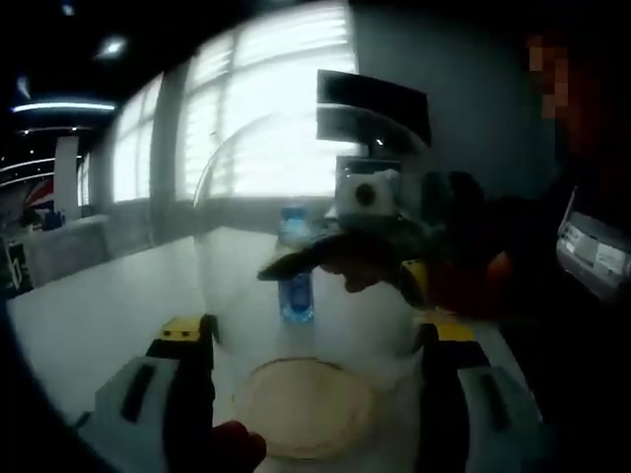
closer to camera (point (290, 225) vs point (306, 396)) = point (306, 396)
point (216, 124) depth value (meters) = 1.51
farther from lens, point (162, 318) or point (158, 211) = point (158, 211)
viewer distance to point (389, 352) (meters) = 0.27
point (309, 79) z-depth (meters) = 1.25
